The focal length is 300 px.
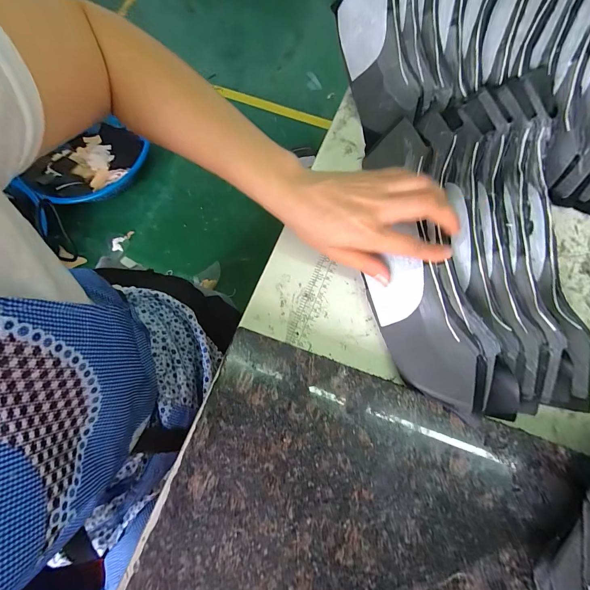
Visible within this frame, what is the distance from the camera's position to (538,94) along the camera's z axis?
32.7 cm

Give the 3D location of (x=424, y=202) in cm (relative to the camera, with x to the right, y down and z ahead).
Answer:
(10.7, -7.6, 24.9)

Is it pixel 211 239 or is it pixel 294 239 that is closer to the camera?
pixel 294 239

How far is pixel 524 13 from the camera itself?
1.045 feet

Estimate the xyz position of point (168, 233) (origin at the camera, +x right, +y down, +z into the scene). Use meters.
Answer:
(-0.510, -0.248, 1.218)

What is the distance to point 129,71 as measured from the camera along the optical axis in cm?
23.6

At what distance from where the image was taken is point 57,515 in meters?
0.19

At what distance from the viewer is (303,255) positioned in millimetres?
348

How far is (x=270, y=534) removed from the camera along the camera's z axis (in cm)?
25.5

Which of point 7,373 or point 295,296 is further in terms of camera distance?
point 295,296

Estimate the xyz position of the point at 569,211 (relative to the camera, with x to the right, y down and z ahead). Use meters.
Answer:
(0.331, -0.101, 0.365)

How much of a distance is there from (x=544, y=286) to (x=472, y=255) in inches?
3.26

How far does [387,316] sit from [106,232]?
49.62 inches

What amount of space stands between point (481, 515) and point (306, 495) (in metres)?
0.15

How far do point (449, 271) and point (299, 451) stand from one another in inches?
8.51

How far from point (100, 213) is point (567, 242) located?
1428 mm

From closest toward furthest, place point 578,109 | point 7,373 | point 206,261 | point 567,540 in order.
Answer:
point 7,373 → point 567,540 → point 578,109 → point 206,261

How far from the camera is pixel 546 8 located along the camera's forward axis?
313 mm

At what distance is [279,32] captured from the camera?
164.0cm

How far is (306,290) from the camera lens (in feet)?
1.11

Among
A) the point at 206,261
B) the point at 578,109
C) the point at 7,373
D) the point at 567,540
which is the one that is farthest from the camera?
the point at 206,261

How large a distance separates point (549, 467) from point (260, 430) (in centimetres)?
26.1

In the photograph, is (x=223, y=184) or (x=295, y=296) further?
(x=223, y=184)
